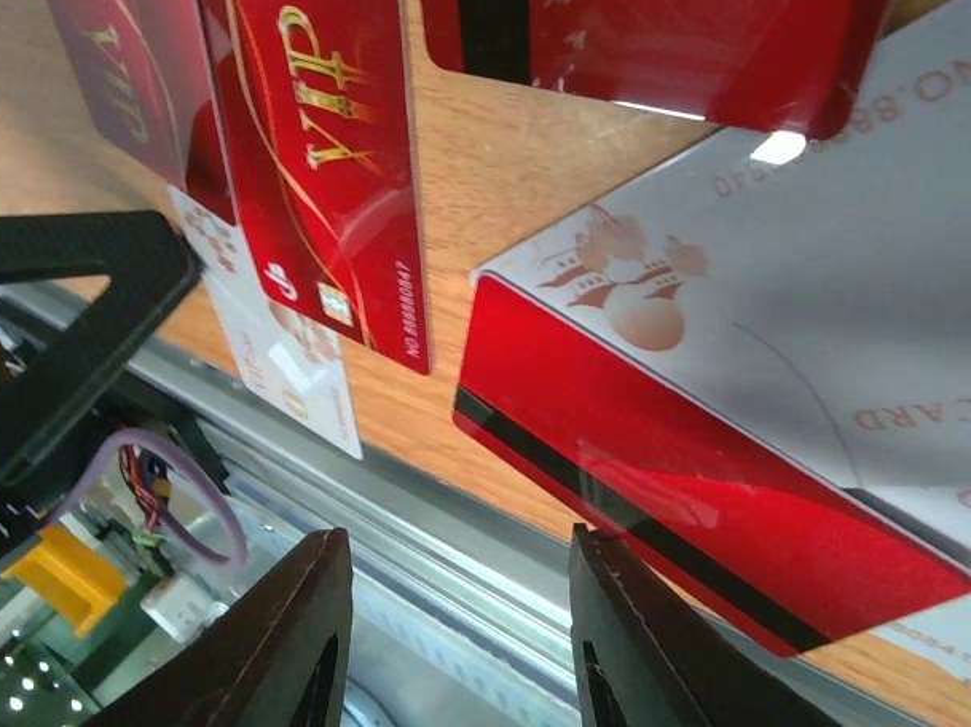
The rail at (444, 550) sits 117mm from the gripper's fingertips.
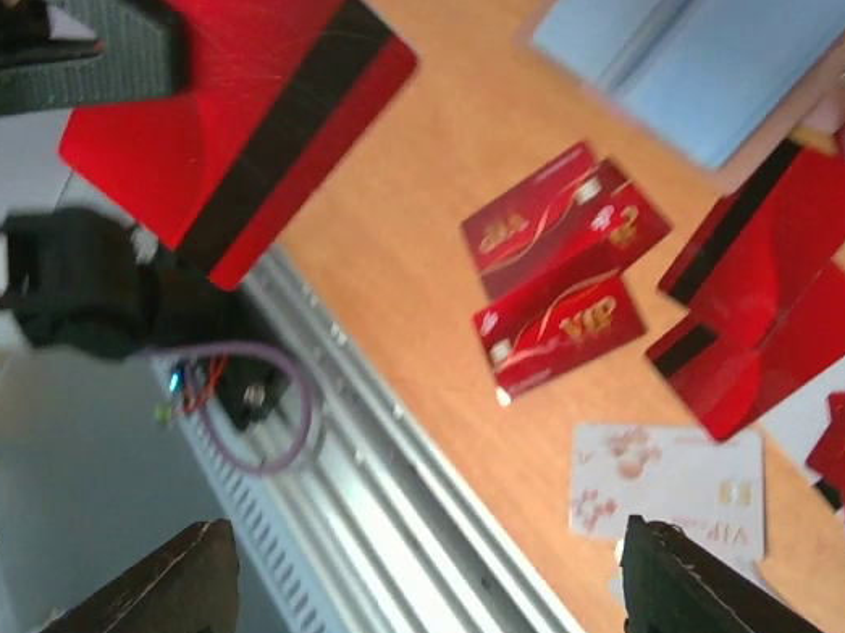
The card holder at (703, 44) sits 285mm from the gripper's fingertips.
